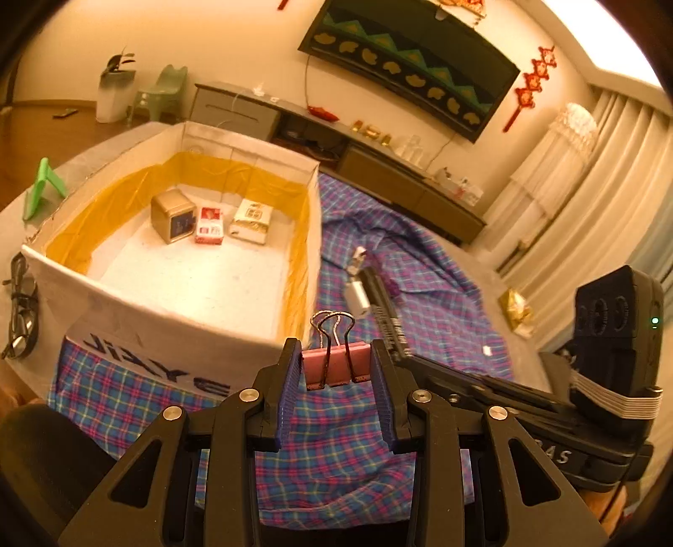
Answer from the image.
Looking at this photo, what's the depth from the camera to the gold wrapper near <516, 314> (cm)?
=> 58.2cm.
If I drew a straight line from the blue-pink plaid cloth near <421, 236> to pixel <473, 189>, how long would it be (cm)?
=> 172.4cm.
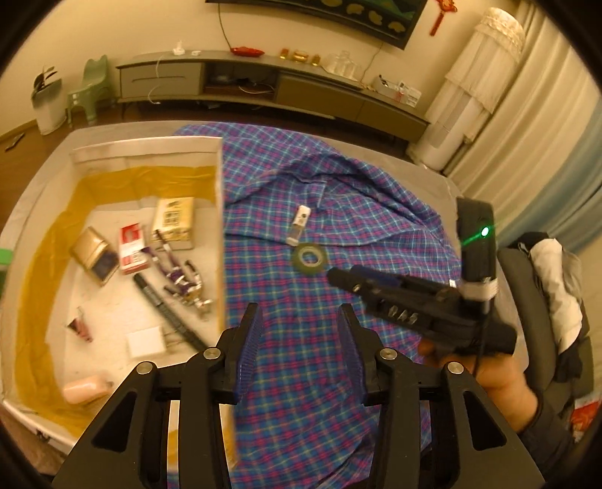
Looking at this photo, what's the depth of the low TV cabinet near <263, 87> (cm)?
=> 130.4cm.
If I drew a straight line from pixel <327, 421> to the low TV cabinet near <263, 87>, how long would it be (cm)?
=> 173.3cm.
